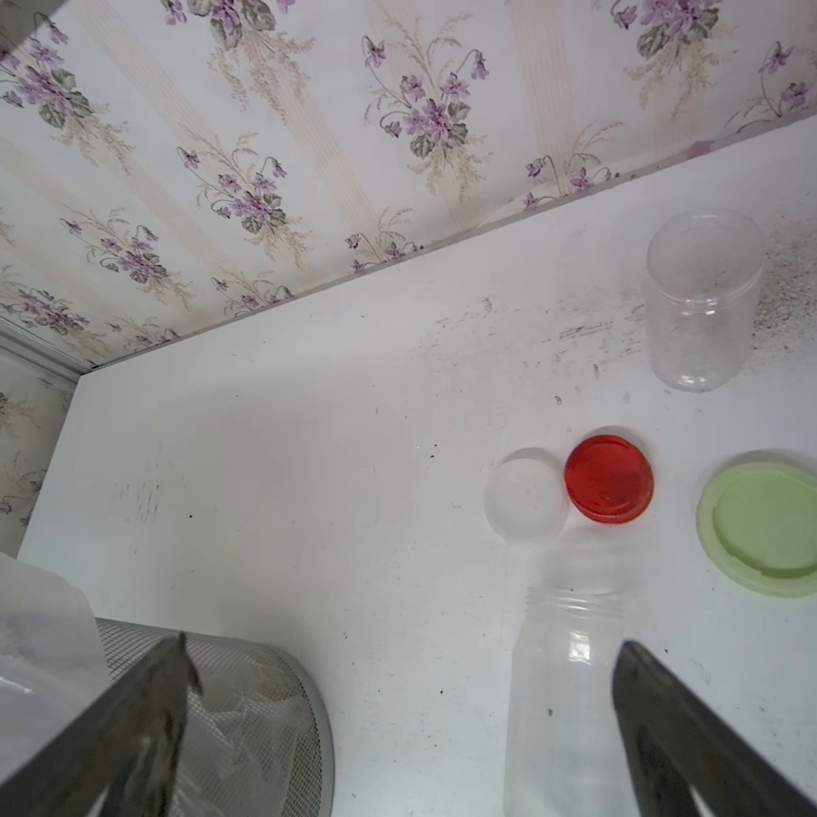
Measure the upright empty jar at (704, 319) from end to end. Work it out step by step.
True span ≈ 12.5 cm
Edge pixels: (704, 212), (704, 390)
Span in the image = 390 - 212 = 178 px
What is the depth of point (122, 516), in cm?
61.8
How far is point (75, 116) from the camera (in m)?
0.486
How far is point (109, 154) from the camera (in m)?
0.519
